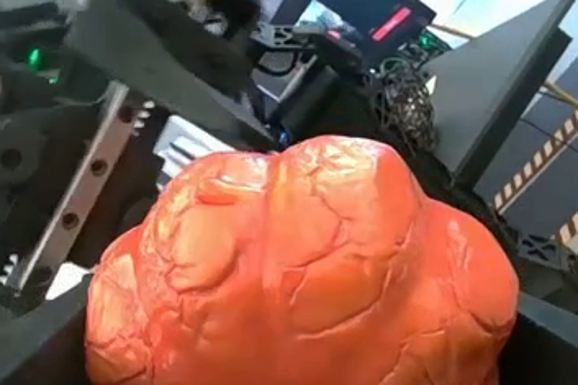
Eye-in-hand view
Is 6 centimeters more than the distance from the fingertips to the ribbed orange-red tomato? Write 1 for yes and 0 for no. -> 1
